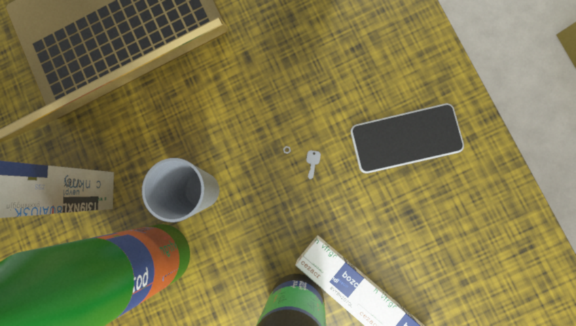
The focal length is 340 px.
- What distance separates the key located at (312,161) from the camera? I need it in centimeters. Just the number.
= 49.3
- From where this photo was taken, how far away is the phone located at (407,138)? I need it in centimeters. Just the number.
= 48.0
- camera to the surface at (200,81) distance pls
I need it in centimeters. Just the number.
= 52.0
- Between the surface at (42,291) and the cup located at (178,190), which is at greater depth?
= cup located at (178,190)
- I want to know how far the laptop located at (102,46) is from the camera. I need it in centimeters. Just the number.
= 52.4
- What's the distance from my viewpoint to the surface at (164,181)? I need it in centimeters. Just the number.
= 44.3
- ok so the surface at (321,273) and the surface at (43,241), which one is further away from the camera in this shot
= surface at (43,241)
- From the camera's point of view, is the surface at (291,162) more than 20 centimetres away? Write 1 for yes and 0 for no.
= 1
